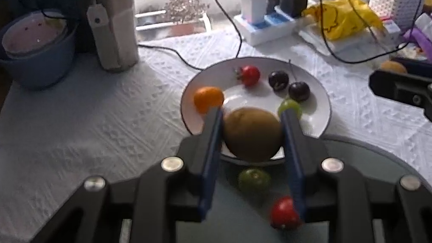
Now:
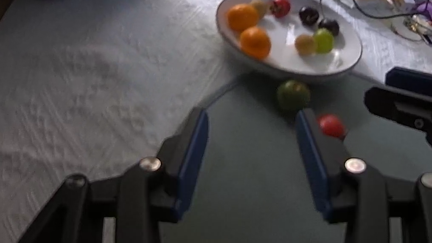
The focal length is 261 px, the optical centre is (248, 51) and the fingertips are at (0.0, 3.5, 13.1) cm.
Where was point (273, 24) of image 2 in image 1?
[242, 97]
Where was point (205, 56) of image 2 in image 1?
[176, 143]
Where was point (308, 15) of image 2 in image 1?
[277, 82]
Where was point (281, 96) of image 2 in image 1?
[241, 184]
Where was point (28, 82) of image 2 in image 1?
[31, 178]
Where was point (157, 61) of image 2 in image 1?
[134, 153]
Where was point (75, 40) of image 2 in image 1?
[64, 136]
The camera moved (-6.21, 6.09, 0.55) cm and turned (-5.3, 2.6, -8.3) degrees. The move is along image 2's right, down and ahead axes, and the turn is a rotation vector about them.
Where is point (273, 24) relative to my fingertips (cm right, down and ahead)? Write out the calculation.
Match in image 1: (242, 97)
Lens distortion: small
Corrected for the turn = (242, 97) rotated by (5.3, -2.6, 8.3) degrees = (226, 70)
Shift in x = 226 − 273 = -47 px
Pixels from centre = 226 − 248 = -22 px
Depth = (focal length × move right − pixels from centre × move ahead) / shift = (261 × (-6.21) − (-22) × 0.55) / (-47) = (-1620.81 − (-12.1)) / (-47) = -1608.71 / (-47) = 34.2 cm
Right of the camera = (x − centre x) × depth / focal length = (273 − 248) × 34.2 / 261 = 3.3 cm
Down from the camera = (y − centre y) × depth / focal length = (24 − 51) × 34.2 / 261 = -3.5 cm
From the fingertips = (right, down, depth) − fingertips = (3.3, -3.5, 34.2) − (0.0, 3.5, 13.1) = (3.3, -7.0, 21.1) cm
If I closed now, would that point be between the fingertips? no
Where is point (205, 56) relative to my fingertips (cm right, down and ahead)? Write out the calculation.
Match in image 1: (176, 143)
Lens distortion: too large to triangulate
Depth ≈ 27.9 cm
Right of the camera = (x − centre x) × depth / focal length = (205 − 248) × 27.9 / 261 = -4.6 cm
Down from the camera = (y − centre y) × depth / focal length = (56 − 51) × 27.9 / 261 = 0.5 cm
From the fingertips = (right, down, depth) − fingertips = (-4.6, 0.5, 27.9) − (0.0, 3.5, 13.1) = (-4.6, -3.0, 14.8) cm
If I closed now, would that point be between the fingertips? no
